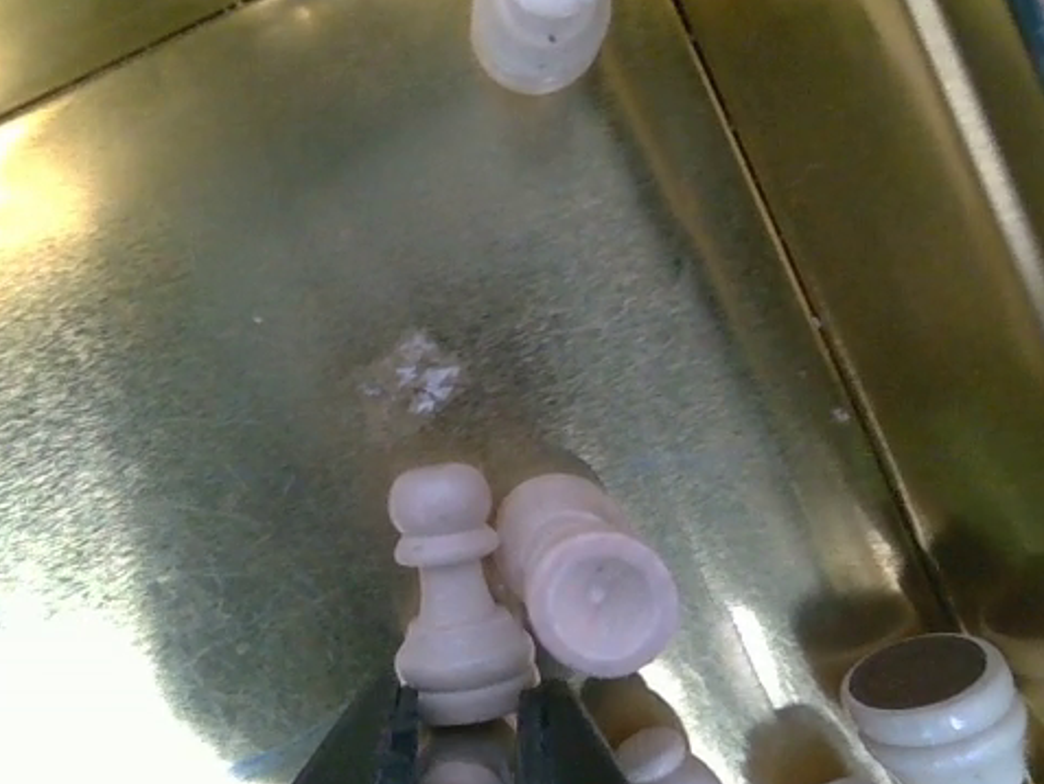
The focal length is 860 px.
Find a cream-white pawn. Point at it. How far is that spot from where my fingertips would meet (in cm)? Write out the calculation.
Where the fingertips would meet: at (474, 714), depth ~ 9.6 cm
Cream-white pawn: at (465, 655), depth ~ 8.8 cm
Forward = object depth - fingertip depth = 8.8 - 9.6 = -0.8 cm
Right of the fingertips ~ -0.1 cm
Down from the fingertips ~ -0.9 cm
Distance = sqrt(forward**2 + right**2 + down**2) = sqrt((-0.8)**2 + (-0.1)**2 + (-0.9)**2) = 1.2 cm
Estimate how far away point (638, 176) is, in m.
0.104
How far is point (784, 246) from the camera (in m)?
0.104
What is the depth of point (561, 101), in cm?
10.3
